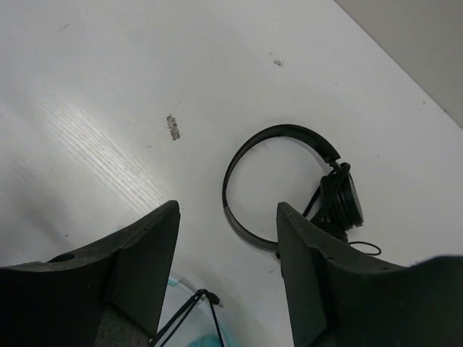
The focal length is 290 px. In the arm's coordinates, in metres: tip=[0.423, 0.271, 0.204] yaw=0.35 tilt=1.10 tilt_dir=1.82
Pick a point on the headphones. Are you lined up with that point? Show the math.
Headphones: pixel (340, 212)
Where the gripper would land if lowered straight down: (202, 222)
Gap right in the image ≈ 0.144 m
Gap up in the image ≈ 0.010 m
Image right, in the arm's axes = (cos(yaw), sin(yaw)) = (cos(0.35), sin(0.35)) = (0.939, 0.343)
Image up, in the arm's axes = (-sin(yaw), cos(yaw)) = (-0.343, 0.939)
Move = gap right × image right + gap up × image up = 0.144 × (0.939, 0.343) + 0.010 × (-0.343, 0.939) = (0.132, 0.059) m
New position = tip + move = (0.423, 0.271) + (0.132, 0.059) = (0.555, 0.330) m
Length of the move = √(0.132² + 0.059²) = 0.145 m
Lined up (within 0.02 m)? 0.145 ≥ 0.02, so no
